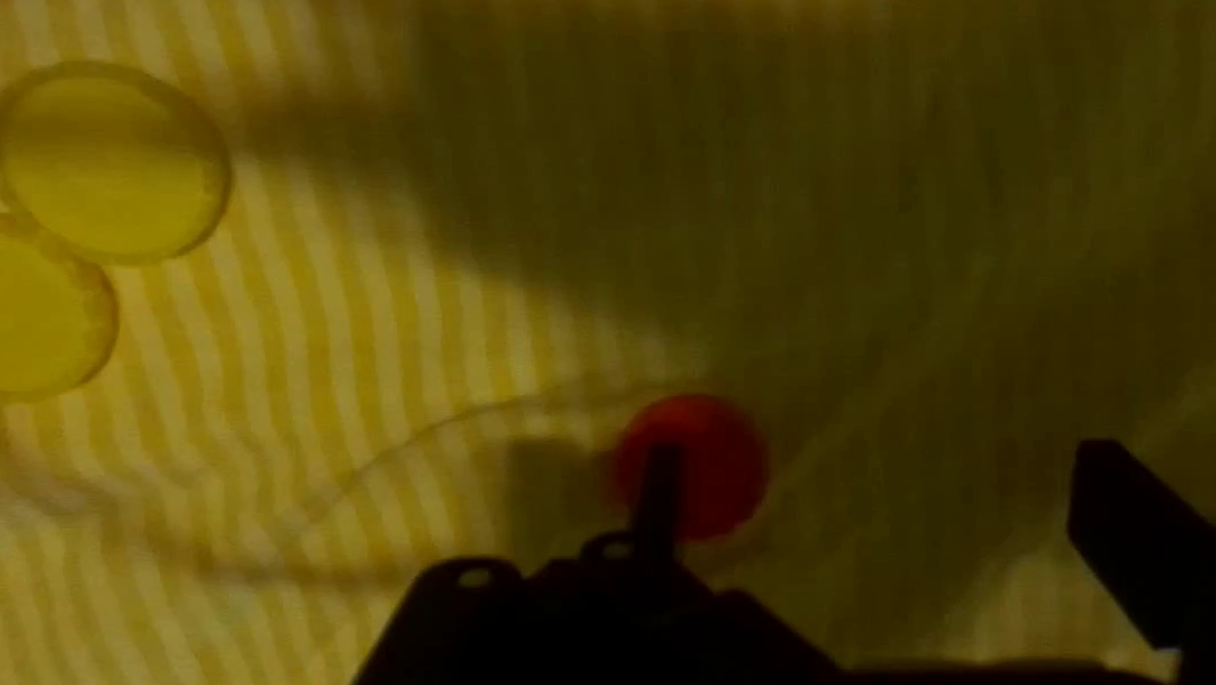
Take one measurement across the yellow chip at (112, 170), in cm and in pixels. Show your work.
Physical span ≈ 3.1 cm
Opposite edges: (112, 65), (112, 262)
Apparent span = 262 − 65 = 197 px
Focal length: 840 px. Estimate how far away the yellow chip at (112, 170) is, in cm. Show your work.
Depth = focal length × physical span ÷ apparent span = 840 × 3.1 ÷ 197 = 13.2 cm
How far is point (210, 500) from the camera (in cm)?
15.8
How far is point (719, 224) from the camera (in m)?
0.155
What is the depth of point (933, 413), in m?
0.175
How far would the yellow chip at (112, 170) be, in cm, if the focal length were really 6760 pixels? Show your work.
Depth = focal length × physical span ÷ apparent span = 6760 × 3.1 ÷ 197 = 106.4 cm
